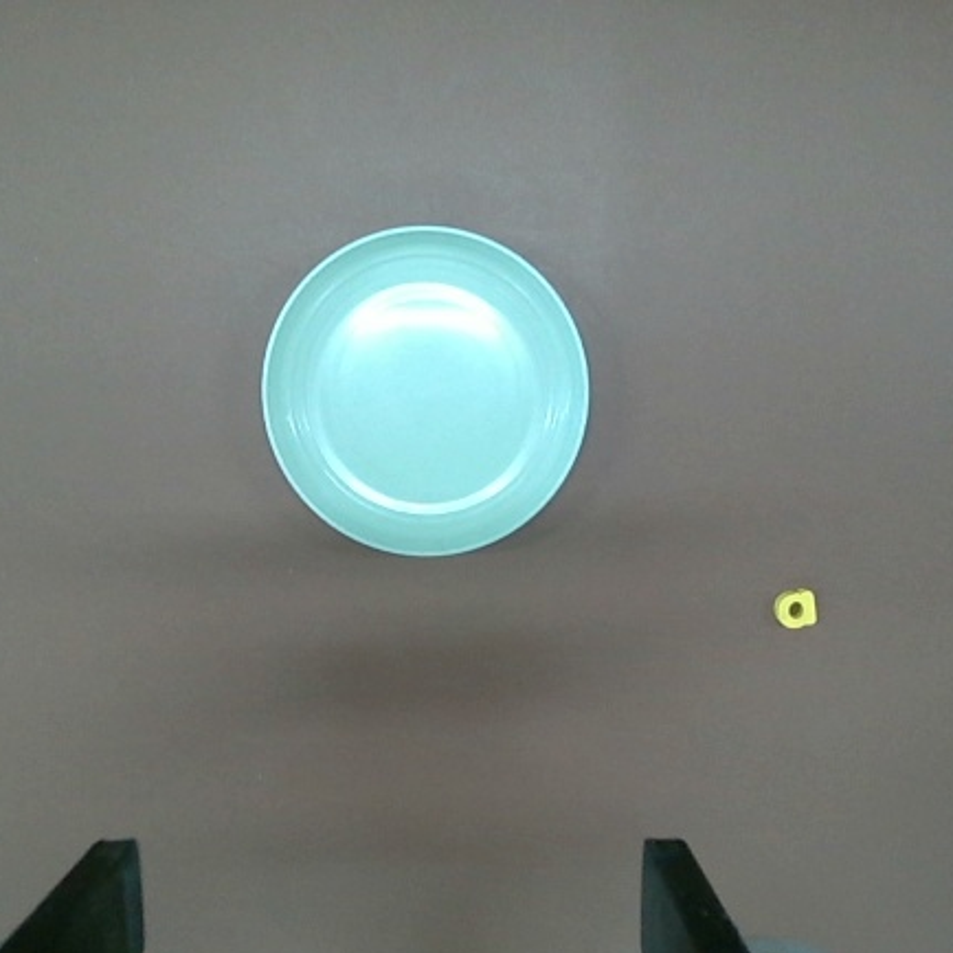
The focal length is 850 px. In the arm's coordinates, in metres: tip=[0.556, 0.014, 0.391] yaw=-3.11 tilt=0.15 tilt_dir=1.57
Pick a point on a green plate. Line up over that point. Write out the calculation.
Green plate: at (424, 378)
Going straight down, the gripper lands at: (434, 492)
Offset right in the image ~ -0.004 m
Offset up in the image ~ 0.071 m
Image right, in the arm's axes = (cos(yaw), sin(yaw)) = (cos(-3.11), sin(-3.11)) = (-1.000, -0.032)
Image up, in the arm's axes = (-sin(yaw), cos(yaw)) = (0.032, -1.000)
Move = offset right * image right + offset up * image up = -0.004 * (-1.000, -0.032) + 0.071 * (0.032, -1.000) = (0.006, -0.071) m
Goal = tip + move = (0.556, 0.014) + (0.006, -0.071) = (0.562, -0.057) m
Distance to move = sqrt(0.006**2 + (-0.071)**2) = 0.071 m
Lined up before moving (within 0.02 m)? 0.071 >= 0.02, so no
